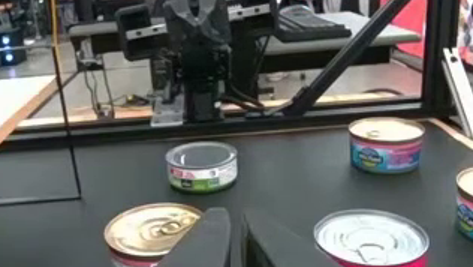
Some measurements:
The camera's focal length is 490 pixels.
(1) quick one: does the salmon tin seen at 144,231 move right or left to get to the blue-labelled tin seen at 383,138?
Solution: Right
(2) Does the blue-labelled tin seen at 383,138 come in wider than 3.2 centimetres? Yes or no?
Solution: Yes
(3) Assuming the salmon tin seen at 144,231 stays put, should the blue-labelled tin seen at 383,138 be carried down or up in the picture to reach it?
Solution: Down
